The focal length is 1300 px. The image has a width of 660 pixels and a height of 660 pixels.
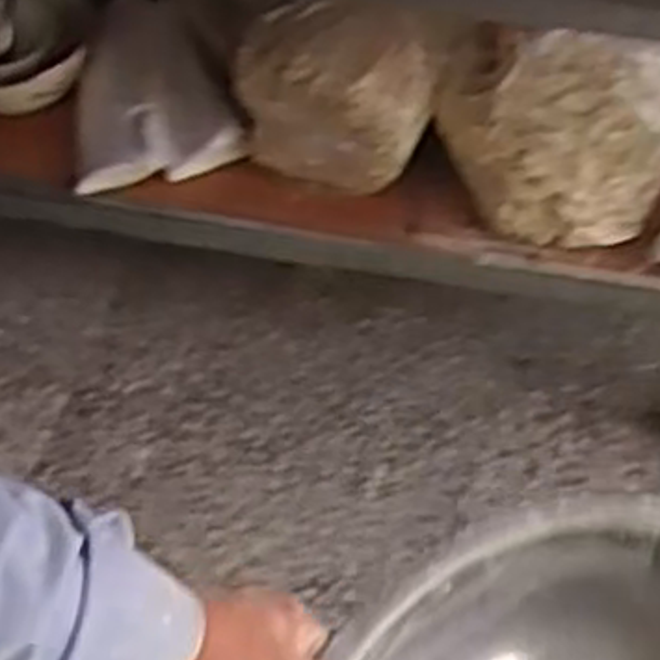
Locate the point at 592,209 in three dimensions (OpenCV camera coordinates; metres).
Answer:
(0.265, -0.122, 1.299)

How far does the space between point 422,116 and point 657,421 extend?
53.3 centimetres

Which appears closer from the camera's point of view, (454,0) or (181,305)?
(454,0)

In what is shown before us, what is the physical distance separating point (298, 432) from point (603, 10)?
2.372ft

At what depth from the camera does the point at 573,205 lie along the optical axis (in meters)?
1.303

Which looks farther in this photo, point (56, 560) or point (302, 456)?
point (302, 456)

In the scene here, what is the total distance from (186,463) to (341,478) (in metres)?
0.184

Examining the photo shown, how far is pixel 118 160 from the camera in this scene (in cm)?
137.4

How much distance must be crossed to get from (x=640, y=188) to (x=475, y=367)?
15.80 inches

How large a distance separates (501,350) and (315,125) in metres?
0.466

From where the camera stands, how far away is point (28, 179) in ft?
4.649

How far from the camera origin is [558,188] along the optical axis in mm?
1287

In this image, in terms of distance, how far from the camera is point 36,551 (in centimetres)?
54.4

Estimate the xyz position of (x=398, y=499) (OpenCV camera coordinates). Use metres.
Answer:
(0.081, 0.198, 1.545)

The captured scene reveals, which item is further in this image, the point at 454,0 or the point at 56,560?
the point at 454,0

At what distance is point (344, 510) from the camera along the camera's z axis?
5.074ft

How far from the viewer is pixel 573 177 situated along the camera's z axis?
1278 mm

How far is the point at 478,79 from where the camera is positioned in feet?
4.093

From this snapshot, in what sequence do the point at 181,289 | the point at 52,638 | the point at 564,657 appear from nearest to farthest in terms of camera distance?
1. the point at 52,638
2. the point at 564,657
3. the point at 181,289

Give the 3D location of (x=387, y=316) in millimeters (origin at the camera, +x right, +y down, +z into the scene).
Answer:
(75, -17, 1685)

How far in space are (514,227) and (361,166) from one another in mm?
172

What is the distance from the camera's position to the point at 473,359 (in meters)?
1.664

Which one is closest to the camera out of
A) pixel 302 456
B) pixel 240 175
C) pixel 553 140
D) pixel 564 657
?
pixel 564 657
